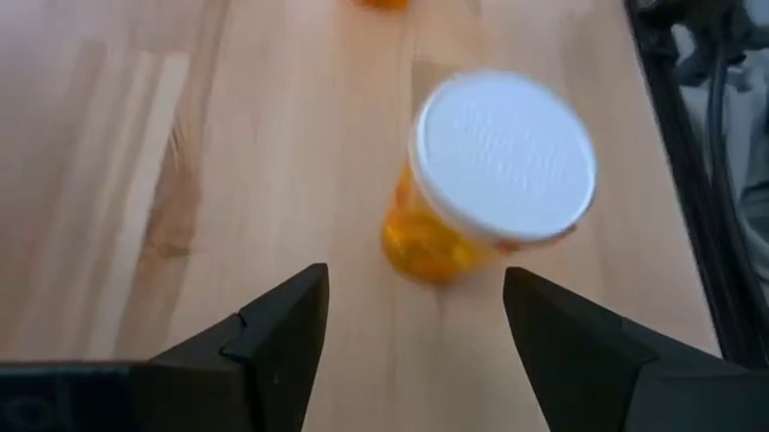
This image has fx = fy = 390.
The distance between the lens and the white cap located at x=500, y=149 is 3.9 inches.
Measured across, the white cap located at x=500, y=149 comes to 1.9 inches.
